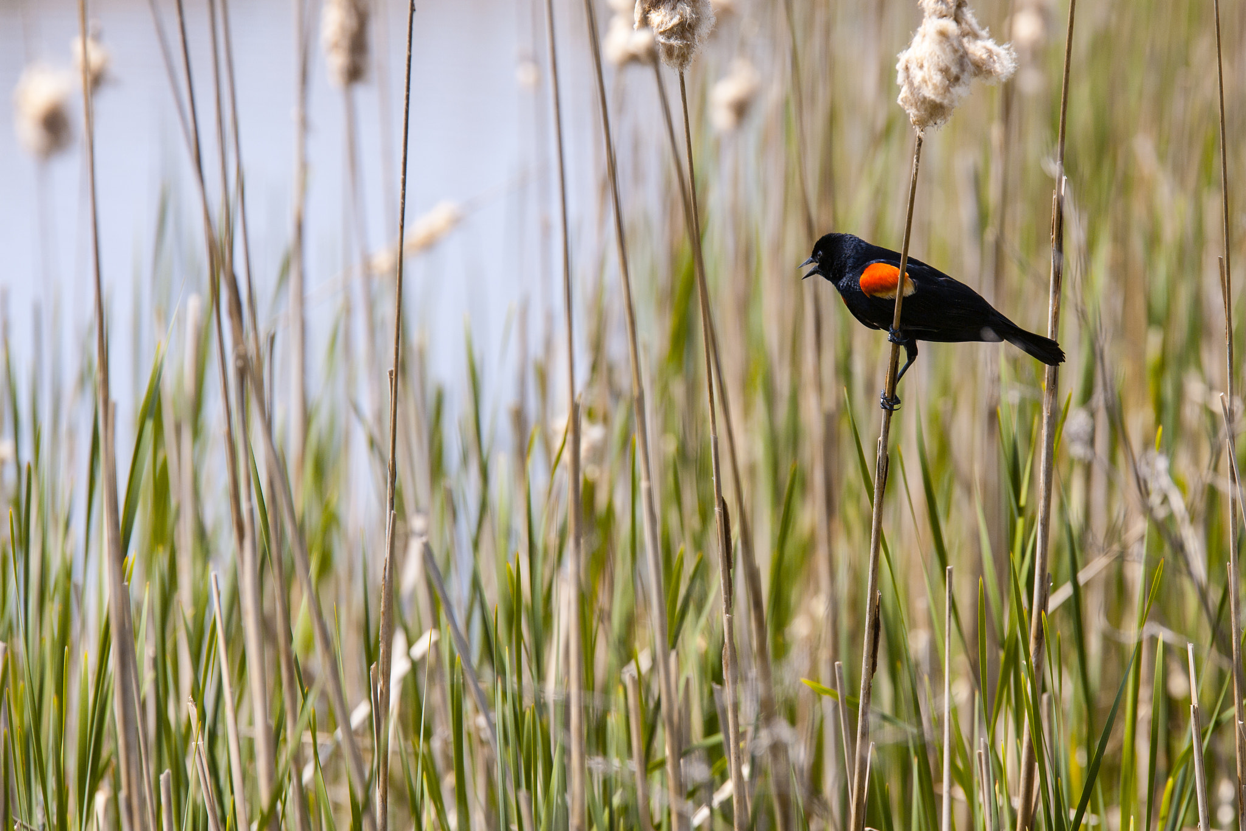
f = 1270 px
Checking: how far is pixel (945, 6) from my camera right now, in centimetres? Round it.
92 cm

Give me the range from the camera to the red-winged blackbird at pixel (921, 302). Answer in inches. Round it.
38 in

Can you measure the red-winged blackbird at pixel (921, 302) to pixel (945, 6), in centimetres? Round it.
21 cm

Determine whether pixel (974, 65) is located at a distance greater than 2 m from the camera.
no

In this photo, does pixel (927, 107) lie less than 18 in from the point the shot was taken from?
no

